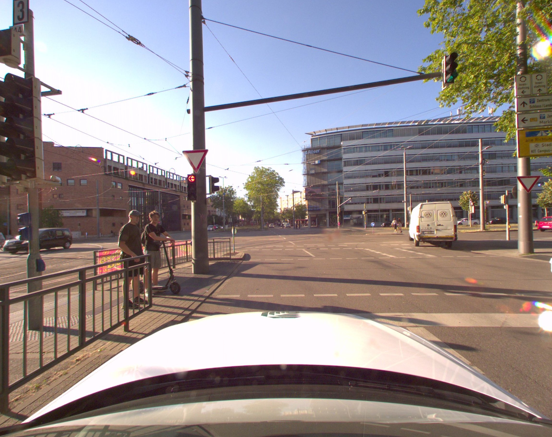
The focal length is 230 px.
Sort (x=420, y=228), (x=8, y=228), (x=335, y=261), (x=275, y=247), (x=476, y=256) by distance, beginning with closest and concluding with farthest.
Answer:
1. (x=335, y=261)
2. (x=476, y=256)
3. (x=420, y=228)
4. (x=275, y=247)
5. (x=8, y=228)

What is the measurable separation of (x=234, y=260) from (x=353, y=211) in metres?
56.4

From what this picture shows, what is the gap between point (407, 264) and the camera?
8.36 metres

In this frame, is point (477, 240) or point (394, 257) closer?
point (394, 257)

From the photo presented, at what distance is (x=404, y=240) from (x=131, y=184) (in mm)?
66463

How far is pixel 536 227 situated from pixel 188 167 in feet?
104

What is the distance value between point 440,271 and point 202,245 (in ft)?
24.5

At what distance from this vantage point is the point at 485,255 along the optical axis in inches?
409

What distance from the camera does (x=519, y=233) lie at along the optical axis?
2087 centimetres

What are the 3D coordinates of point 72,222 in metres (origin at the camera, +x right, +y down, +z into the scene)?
(-45.45, 0.97, 52.47)

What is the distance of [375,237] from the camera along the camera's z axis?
2159 centimetres

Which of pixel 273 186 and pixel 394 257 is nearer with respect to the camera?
pixel 394 257

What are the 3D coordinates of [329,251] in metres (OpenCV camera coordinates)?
(2.94, 1.76, 12.68)

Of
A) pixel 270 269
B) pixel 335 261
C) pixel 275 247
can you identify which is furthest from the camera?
pixel 275 247

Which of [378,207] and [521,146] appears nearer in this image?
[521,146]

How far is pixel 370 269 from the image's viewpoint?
752cm

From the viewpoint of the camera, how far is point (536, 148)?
999 centimetres

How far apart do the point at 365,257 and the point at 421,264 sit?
7.41ft

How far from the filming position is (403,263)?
8.69 m

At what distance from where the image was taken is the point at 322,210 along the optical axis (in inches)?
2486

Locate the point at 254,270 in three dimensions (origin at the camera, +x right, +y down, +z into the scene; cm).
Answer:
(-72, 172, 785)

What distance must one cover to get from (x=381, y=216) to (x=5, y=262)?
67.4m

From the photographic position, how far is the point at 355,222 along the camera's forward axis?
6148 centimetres
